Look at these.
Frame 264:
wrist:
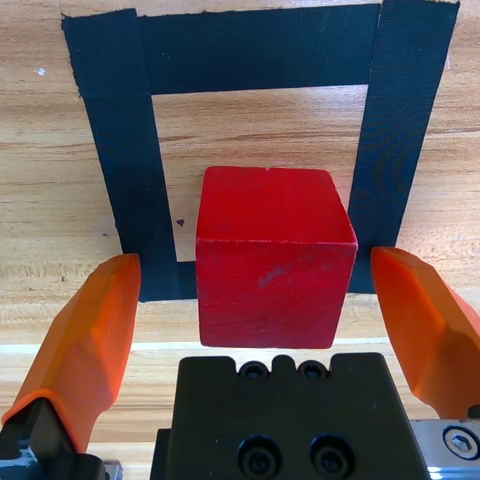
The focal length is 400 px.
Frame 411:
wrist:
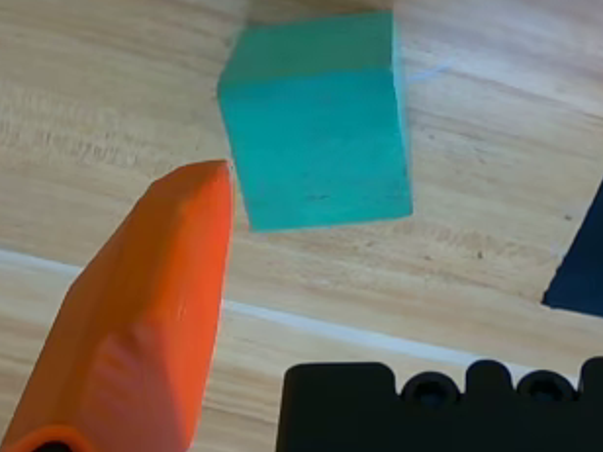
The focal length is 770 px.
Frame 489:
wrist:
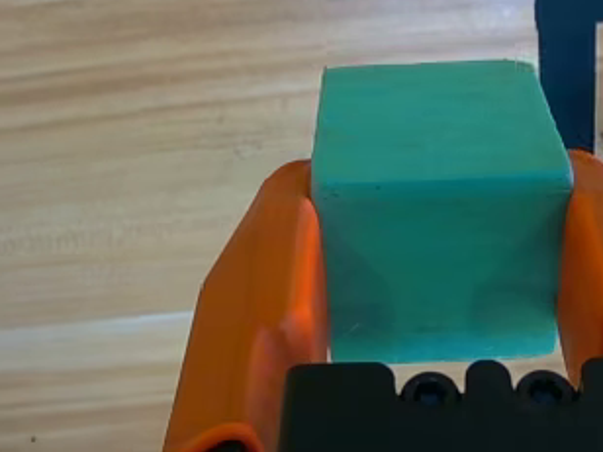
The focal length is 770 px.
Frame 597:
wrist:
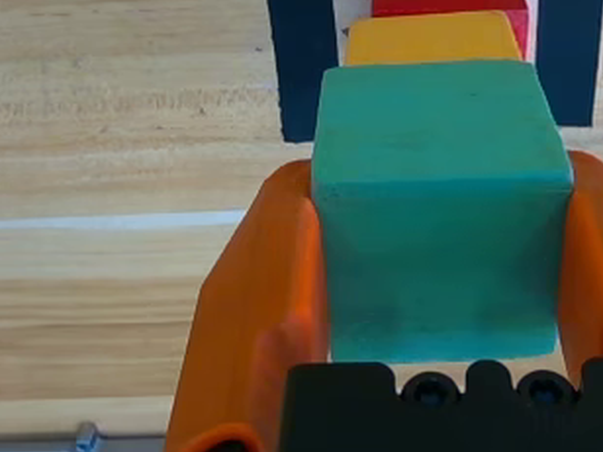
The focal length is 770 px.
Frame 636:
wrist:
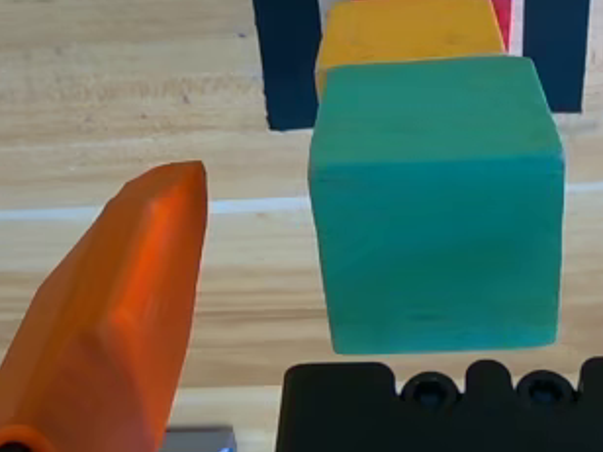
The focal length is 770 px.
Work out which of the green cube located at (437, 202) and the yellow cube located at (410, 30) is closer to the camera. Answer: the green cube
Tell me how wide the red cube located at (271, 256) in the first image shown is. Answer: approximately 3.8 cm
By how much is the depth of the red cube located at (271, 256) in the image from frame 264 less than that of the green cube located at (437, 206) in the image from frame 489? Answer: 2.6 cm
